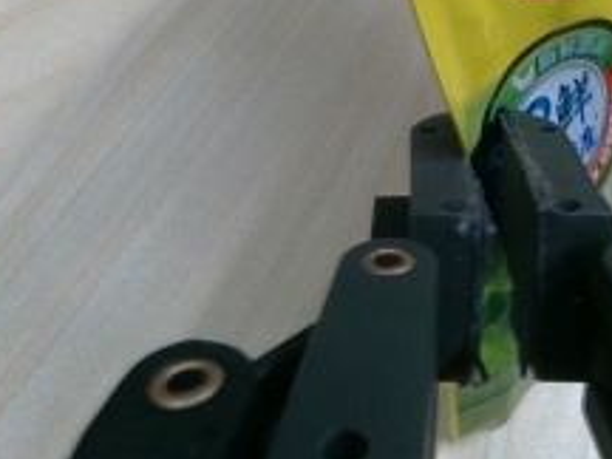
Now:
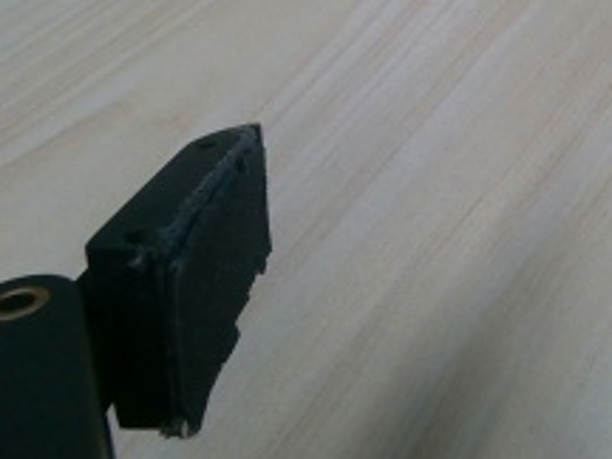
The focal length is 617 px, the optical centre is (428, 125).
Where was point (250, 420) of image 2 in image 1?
out of view
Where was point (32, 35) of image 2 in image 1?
out of view
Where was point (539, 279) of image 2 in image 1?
out of view
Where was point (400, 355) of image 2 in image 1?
out of view
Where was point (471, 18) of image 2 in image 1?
[102, 217]
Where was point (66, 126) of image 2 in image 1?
out of view
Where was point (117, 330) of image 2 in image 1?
on the gripper
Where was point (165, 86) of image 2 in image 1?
out of view
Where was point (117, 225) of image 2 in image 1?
on the gripper
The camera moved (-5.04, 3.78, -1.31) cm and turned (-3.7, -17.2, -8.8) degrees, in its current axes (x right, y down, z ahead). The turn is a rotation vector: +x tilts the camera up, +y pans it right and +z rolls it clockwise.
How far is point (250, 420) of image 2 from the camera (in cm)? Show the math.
Same point in image 1: out of view, so can't triangulate
Depth by eye ~ 12.8 cm
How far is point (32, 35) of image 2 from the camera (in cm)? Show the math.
Same point in image 1: out of view, so can't triangulate
Depth by eye ~ 17.6 cm
